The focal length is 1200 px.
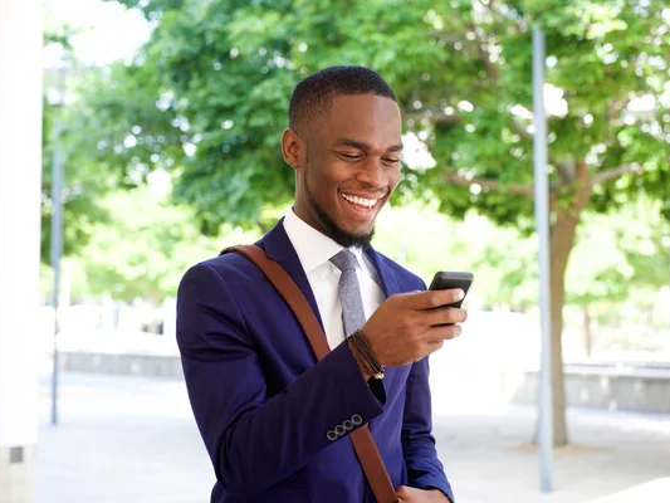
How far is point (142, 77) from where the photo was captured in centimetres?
1659

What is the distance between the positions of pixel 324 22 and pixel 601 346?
109 feet

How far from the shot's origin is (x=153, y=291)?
4736cm

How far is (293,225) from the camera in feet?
7.50

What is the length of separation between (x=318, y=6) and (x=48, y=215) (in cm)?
1098

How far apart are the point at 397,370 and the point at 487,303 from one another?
37003 millimetres

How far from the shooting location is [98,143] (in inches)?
690

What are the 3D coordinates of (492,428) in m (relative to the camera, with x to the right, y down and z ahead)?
(2.45, 2.75, 18.76)

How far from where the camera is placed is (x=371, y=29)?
43.6 ft

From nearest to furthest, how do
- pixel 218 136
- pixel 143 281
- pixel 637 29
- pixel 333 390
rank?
pixel 333 390 → pixel 637 29 → pixel 218 136 → pixel 143 281

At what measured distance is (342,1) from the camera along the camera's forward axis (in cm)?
1423

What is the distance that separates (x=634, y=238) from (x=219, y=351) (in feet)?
106

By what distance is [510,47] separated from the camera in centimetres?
1358

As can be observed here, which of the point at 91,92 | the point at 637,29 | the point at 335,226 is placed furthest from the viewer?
the point at 91,92

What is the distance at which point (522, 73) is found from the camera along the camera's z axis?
13466 mm

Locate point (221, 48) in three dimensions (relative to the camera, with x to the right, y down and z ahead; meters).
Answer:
(-1.40, -2.51, 14.86)

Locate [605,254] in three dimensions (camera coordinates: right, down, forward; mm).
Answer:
(7496, 87, 33363)

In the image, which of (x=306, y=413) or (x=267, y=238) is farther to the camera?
(x=267, y=238)

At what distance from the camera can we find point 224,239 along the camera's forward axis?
3712 centimetres

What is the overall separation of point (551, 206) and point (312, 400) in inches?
575

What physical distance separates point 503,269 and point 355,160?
33586 millimetres

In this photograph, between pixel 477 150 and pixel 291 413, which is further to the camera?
pixel 477 150
